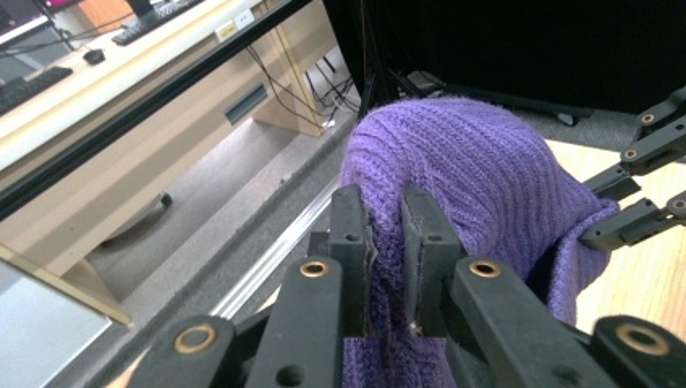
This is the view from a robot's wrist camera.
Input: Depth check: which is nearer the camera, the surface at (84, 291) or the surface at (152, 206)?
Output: The surface at (84, 291).
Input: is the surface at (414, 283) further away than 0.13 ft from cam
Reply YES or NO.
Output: YES.
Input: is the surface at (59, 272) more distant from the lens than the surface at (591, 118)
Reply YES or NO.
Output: NO.
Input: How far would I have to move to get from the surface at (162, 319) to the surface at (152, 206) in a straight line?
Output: 2.1 ft.
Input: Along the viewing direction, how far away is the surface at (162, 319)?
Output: 4.2 ft.
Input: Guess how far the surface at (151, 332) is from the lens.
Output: 4.2 ft.
